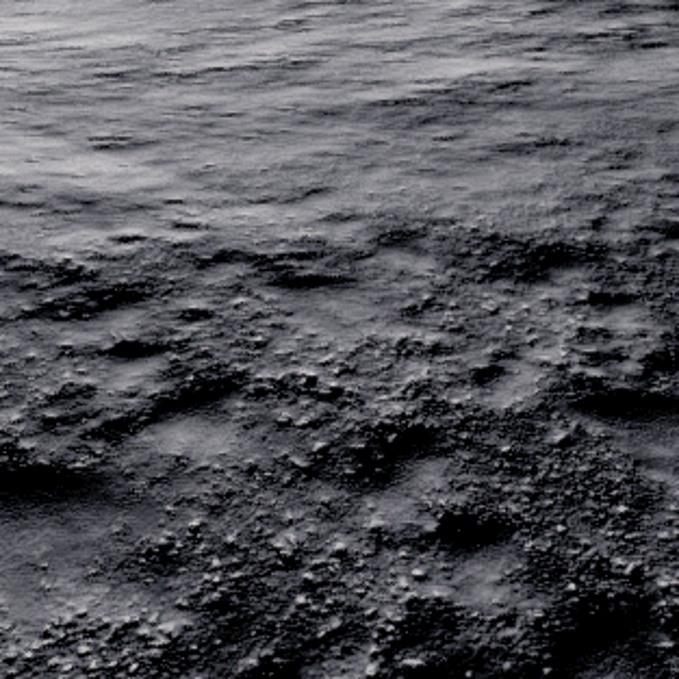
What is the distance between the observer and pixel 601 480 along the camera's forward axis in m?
6.69

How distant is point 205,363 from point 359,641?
3429 millimetres

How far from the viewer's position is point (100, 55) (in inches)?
795

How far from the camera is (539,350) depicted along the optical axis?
26.6ft

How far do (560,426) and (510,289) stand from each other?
248 cm

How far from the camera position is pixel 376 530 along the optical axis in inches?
247

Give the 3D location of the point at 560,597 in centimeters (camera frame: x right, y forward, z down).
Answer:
(173, 586, 194)

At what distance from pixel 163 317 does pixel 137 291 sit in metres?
0.69

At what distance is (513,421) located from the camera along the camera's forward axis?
7.20m

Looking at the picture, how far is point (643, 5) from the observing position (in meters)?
21.5

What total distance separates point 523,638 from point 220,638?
2.24 metres

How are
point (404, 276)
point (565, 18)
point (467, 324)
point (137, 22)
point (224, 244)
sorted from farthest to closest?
point (137, 22), point (565, 18), point (224, 244), point (404, 276), point (467, 324)

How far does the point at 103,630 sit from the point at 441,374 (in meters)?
3.98

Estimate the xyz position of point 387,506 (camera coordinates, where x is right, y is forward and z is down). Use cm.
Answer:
(42, 645, 140)

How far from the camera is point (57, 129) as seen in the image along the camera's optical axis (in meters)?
14.1

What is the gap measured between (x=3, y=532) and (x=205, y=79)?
14.0 meters

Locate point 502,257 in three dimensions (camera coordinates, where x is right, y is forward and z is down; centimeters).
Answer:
(231, 976, -121)

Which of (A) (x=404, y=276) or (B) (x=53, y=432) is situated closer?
(B) (x=53, y=432)

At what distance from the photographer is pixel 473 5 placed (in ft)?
76.2

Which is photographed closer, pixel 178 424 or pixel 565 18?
pixel 178 424

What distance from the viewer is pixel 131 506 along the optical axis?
6404mm

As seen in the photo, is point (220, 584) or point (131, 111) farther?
point (131, 111)

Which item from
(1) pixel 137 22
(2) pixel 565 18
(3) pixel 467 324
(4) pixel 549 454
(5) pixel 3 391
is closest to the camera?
(4) pixel 549 454
